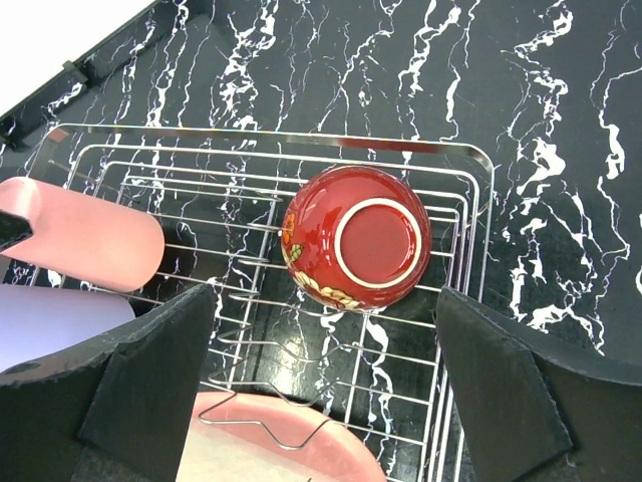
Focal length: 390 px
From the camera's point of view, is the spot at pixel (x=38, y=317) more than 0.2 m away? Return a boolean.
true
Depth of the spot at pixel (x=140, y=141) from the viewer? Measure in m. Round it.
Around 0.49 m.
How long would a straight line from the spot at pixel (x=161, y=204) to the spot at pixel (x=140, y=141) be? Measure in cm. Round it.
Estimated: 10 cm.
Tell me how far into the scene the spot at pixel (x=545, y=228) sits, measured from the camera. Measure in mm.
Looks like 338 mm.
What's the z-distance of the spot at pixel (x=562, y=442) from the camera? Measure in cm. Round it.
I'd say 7 cm.
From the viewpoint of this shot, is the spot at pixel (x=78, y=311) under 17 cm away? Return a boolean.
false
